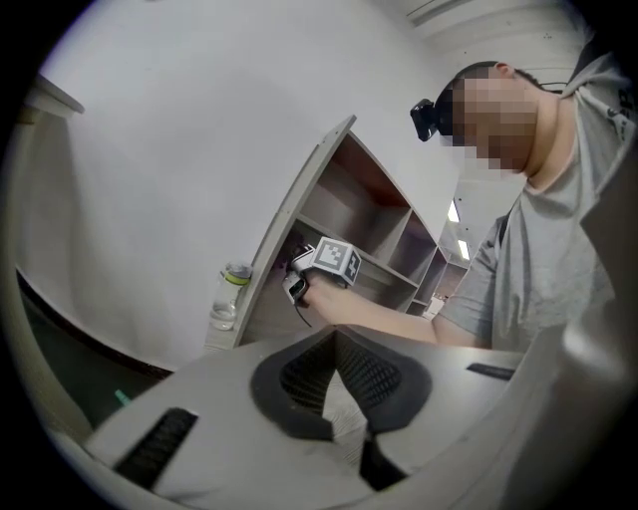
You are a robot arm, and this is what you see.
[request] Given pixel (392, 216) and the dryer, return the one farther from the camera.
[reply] Not in the image.
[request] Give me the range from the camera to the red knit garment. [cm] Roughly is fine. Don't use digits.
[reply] Not in frame.
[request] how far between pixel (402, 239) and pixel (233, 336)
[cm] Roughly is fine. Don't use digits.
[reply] Seventy-one centimetres.
